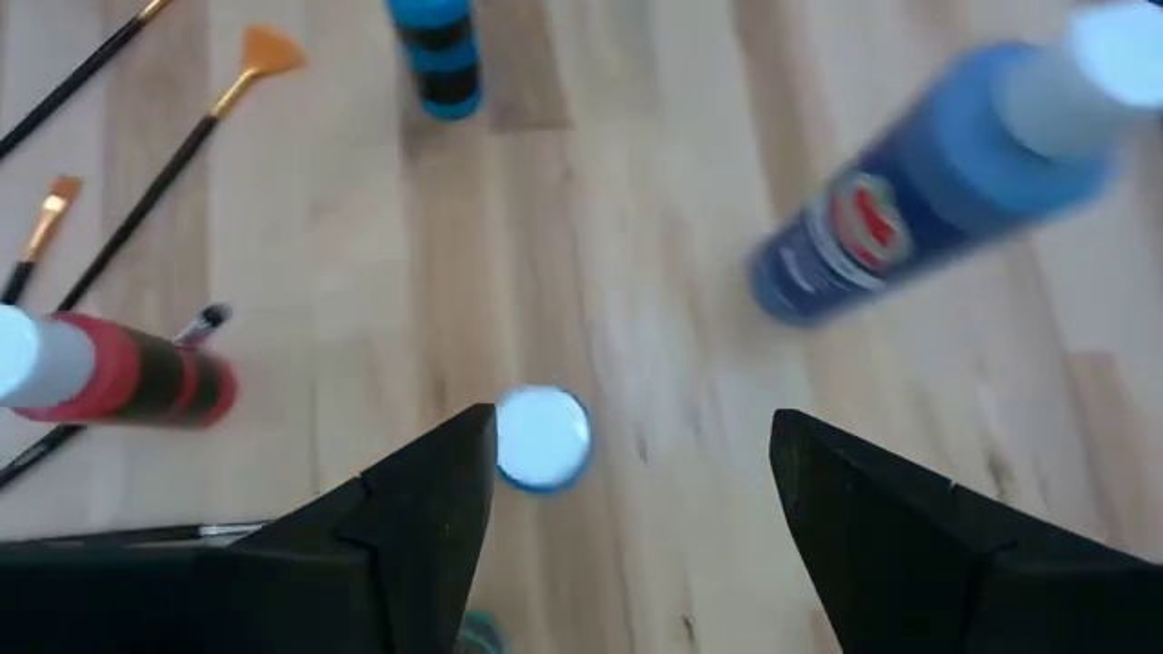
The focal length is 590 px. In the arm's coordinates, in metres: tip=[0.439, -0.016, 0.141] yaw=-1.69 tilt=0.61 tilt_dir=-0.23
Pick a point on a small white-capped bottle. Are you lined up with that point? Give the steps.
Small white-capped bottle: pixel (542, 436)
Spot straight below the gripper: (580, 457)
Offset right in the picture ≈ -0.017 m
Offset up in the picture ≈ 0.002 m
Picture right, in the arm's axes = (cos(yaw), sin(yaw)) = (cos(-1.69), sin(-1.69)) = (-0.119, -0.993)
Picture up, in the arm's axes = (-sin(yaw), cos(yaw)) = (0.993, -0.119)
Move = offset right × picture right + offset up × picture up = -0.017 × (-0.119, -0.993) + 0.002 × (0.993, -0.119) = (0.004, 0.017) m
New position = tip + move = (0.439, -0.016) + (0.004, 0.017) = (0.443, 0.001) m
Length of the move = √(0.004² + 0.017²) = 0.017 m
Lined up (within 0.02 m)? 0.017 < 0.02, so yes
